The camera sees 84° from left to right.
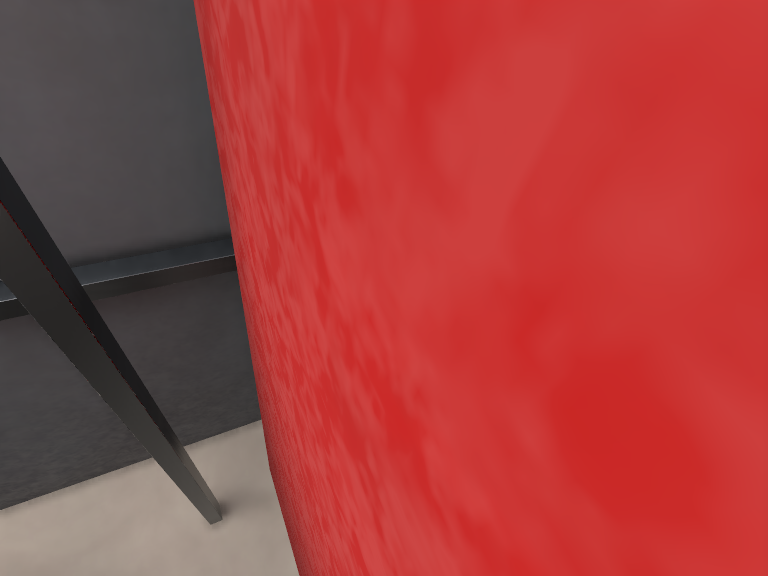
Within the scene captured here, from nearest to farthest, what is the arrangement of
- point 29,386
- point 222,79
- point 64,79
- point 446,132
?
point 446,132
point 222,79
point 64,79
point 29,386

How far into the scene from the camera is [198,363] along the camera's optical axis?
4.939 ft

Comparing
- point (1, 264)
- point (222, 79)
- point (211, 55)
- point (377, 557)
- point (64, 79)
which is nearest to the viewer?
point (377, 557)

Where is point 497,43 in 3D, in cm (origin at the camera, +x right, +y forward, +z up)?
(2.0, 7.6, 4.4)

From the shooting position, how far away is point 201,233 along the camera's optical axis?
1066 millimetres

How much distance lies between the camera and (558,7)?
0.209 ft

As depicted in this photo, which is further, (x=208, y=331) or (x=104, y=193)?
(x=208, y=331)

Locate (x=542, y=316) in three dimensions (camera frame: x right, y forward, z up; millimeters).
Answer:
(31, 83, -5)

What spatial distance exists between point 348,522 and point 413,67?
1.103ft

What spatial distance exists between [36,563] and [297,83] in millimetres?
2267

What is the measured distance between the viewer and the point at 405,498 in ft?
0.619

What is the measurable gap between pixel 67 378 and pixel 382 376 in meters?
1.469

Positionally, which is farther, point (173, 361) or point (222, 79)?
point (173, 361)

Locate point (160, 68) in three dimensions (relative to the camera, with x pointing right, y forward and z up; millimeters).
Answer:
(-391, 748, 384)

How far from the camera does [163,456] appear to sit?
3.597ft

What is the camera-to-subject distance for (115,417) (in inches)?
61.10

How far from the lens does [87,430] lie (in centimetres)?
154.1

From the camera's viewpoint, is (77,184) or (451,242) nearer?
(451,242)

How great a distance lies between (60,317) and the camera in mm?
602

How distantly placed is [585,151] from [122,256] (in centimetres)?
116.0

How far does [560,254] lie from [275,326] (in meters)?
0.420

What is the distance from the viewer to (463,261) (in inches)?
4.05

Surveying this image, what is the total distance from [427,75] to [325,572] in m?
0.695
